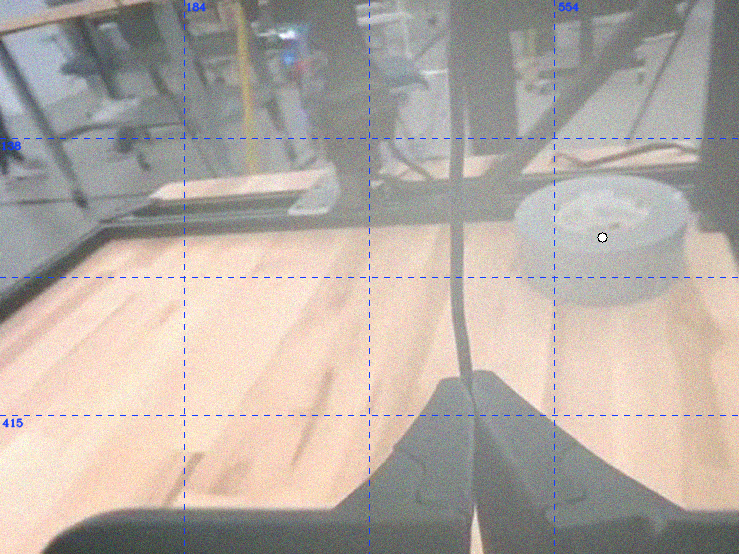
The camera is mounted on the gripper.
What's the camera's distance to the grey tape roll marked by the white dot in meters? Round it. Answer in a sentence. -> From the lens, the grey tape roll marked by the white dot is about 0.43 m away.
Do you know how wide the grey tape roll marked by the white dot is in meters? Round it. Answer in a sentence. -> In reality, the grey tape roll marked by the white dot is 0.13 m wide.
